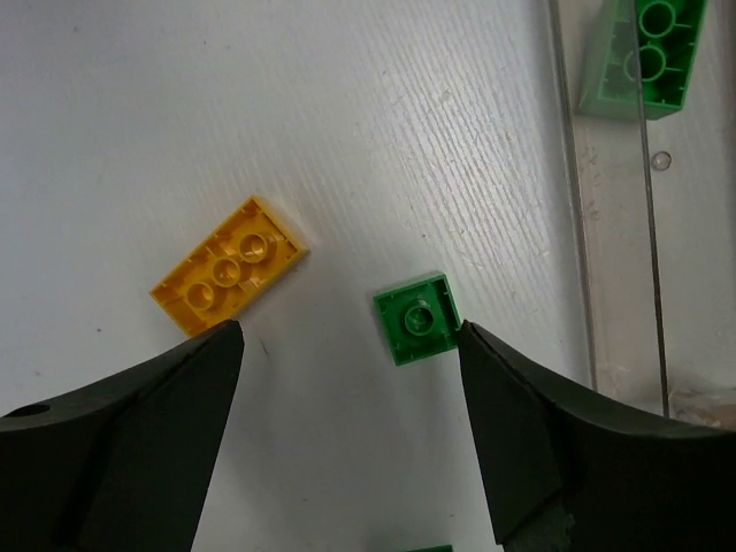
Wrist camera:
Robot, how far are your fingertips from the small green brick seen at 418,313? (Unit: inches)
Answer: 2.0 in.
